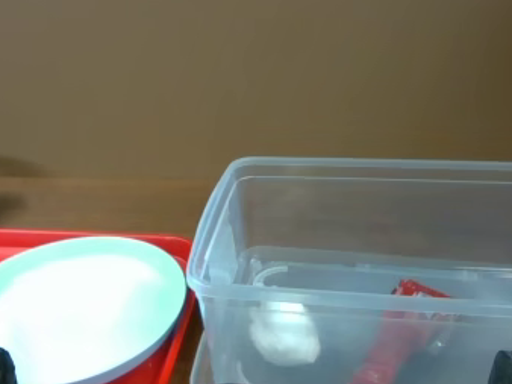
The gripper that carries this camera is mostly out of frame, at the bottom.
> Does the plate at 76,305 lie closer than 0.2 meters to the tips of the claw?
no
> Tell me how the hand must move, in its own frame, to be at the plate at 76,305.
left: 0.145 meters; down: 0.179 meters; forward: 0.253 meters
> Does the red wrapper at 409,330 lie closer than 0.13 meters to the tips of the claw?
no
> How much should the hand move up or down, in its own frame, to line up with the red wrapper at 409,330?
down: 0.101 meters
